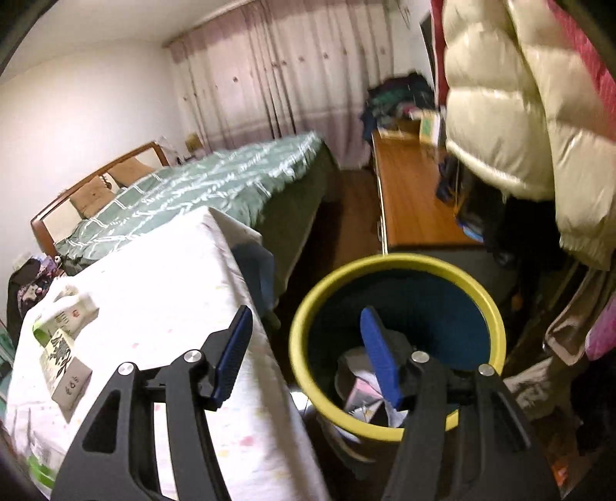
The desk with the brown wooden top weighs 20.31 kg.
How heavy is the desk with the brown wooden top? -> 20.31 kg
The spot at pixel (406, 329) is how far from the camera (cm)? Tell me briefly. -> Measured from the camera, the spot at pixel (406, 329) is 34.1cm away.
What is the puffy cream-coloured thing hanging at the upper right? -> A padded jacket
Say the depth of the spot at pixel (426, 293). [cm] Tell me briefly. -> Along the camera's viewing axis, the spot at pixel (426, 293) is 29.7cm out.
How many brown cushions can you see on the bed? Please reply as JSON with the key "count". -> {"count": 2}
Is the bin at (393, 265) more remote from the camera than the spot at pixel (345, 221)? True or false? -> false
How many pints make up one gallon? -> 8 pints
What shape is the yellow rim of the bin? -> Round, like a ring
